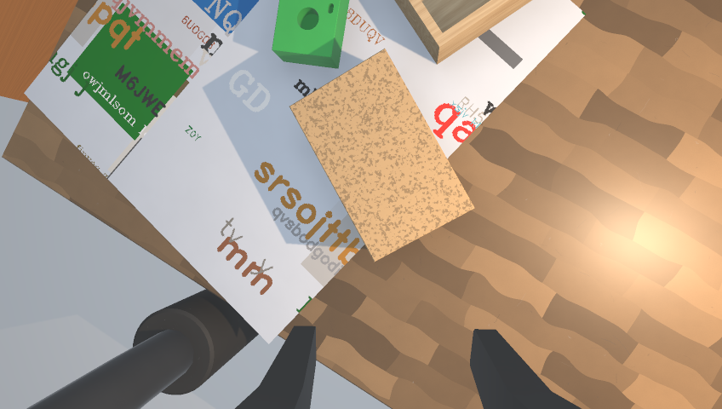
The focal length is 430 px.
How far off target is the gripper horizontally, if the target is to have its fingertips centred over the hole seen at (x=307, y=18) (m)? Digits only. 0.22
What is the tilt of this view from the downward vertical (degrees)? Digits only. 8
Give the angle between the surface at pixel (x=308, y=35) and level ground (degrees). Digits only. 0
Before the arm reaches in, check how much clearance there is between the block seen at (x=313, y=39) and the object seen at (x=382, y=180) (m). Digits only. 0.03
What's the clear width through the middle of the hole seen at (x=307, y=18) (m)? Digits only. 0.02
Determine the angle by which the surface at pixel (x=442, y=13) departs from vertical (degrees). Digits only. 90
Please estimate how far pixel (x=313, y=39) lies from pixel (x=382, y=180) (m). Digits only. 0.15
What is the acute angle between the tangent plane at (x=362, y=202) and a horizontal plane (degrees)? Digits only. 0
